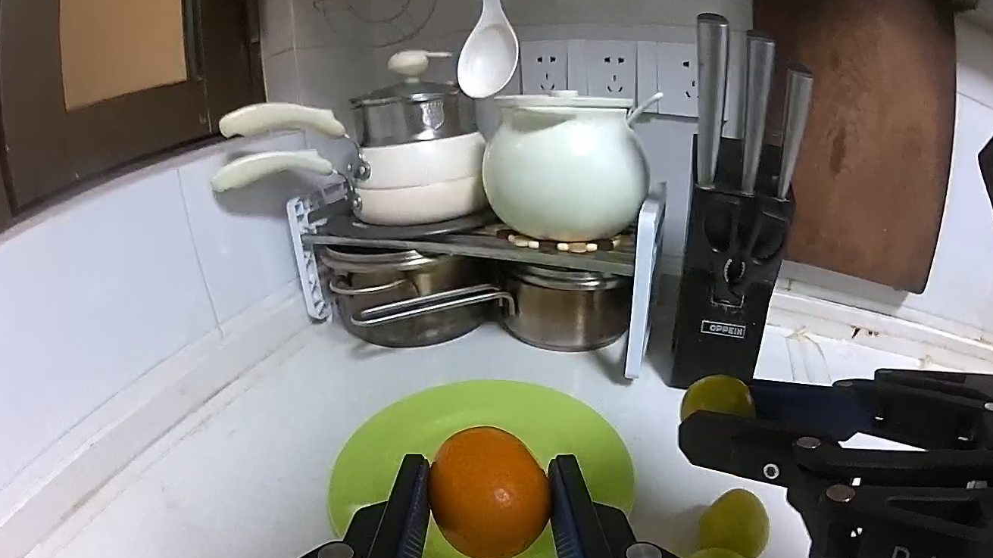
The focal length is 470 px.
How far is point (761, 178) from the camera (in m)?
0.296
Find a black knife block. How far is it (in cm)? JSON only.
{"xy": [735, 232], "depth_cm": 32.0}
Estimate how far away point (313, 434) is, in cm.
39.7
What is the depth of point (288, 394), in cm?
45.2
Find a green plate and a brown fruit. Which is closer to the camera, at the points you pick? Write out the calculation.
Green plate: pixel (554, 424), depth ≈ 38.0 cm
Brown fruit: pixel (487, 482), depth ≈ 10.5 cm
Depths: 10.5 < 38.0
Closer to the camera: brown fruit
